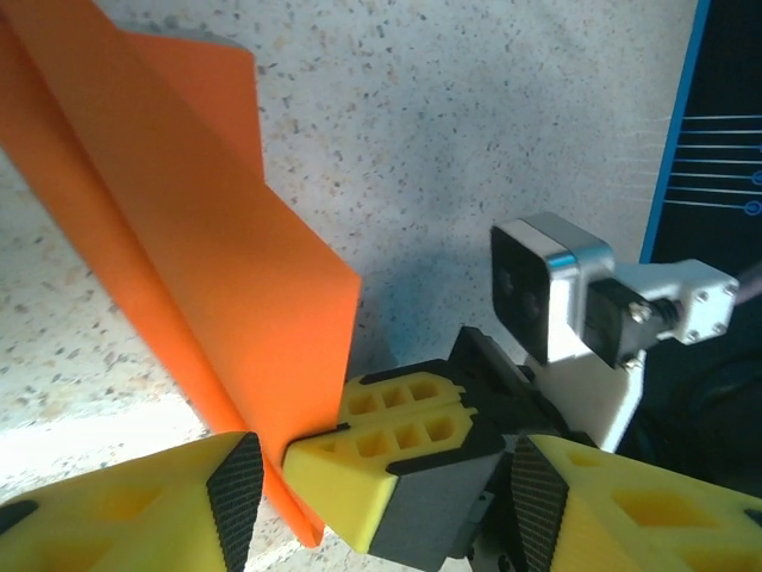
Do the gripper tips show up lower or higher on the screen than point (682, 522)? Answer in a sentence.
The gripper tips are higher in the picture.

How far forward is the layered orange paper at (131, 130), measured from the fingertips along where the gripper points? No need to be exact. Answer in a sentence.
To be level with the layered orange paper, the gripper must still advance 2 inches.

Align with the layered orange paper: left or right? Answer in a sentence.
To grasp the layered orange paper, the jaws have to slide left.

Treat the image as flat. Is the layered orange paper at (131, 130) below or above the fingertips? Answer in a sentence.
In the image, the layered orange paper at (131, 130) is above the fingertips.

